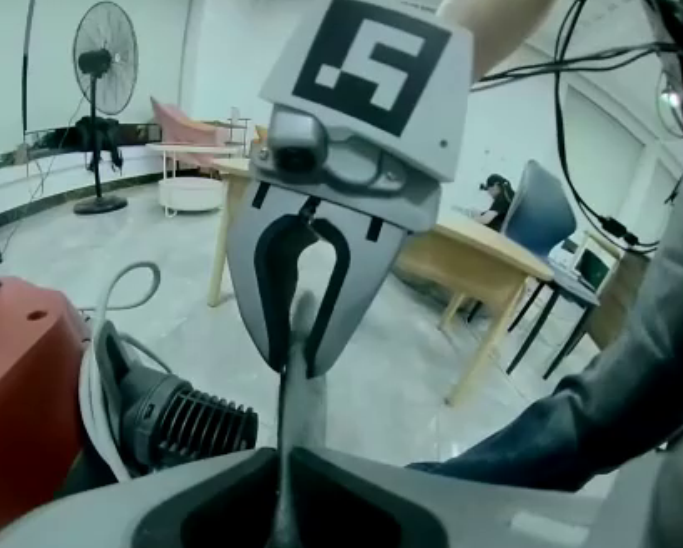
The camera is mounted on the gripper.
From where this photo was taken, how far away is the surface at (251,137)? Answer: approximately 326.3cm
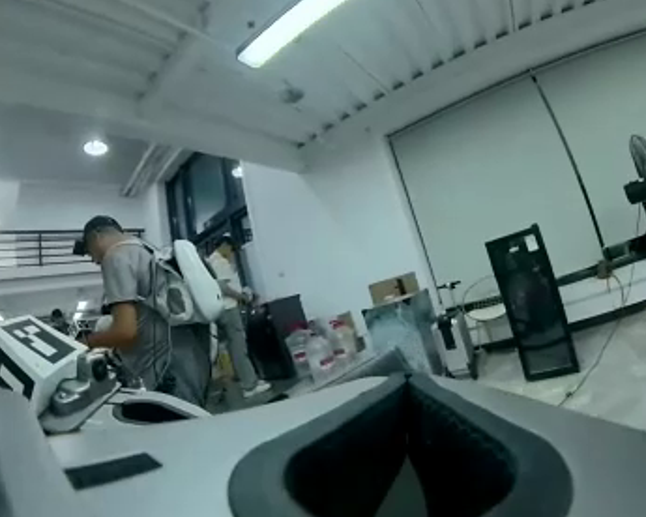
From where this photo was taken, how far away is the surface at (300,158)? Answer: approximately 361.0cm
